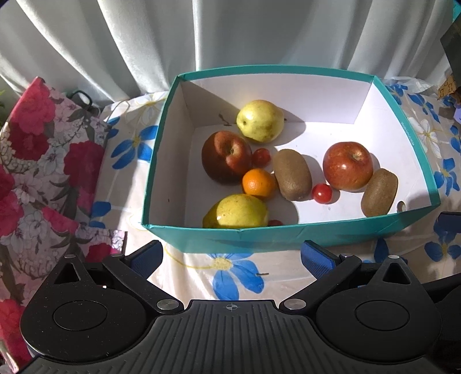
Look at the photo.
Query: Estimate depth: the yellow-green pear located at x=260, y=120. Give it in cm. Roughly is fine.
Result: 27 centimetres.
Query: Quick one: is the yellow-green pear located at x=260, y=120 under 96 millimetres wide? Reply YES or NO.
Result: YES.
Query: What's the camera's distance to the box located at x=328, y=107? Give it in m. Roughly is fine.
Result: 0.29 metres from the camera.
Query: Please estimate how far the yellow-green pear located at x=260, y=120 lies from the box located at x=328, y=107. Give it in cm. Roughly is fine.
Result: Somewhere around 12 centimetres.
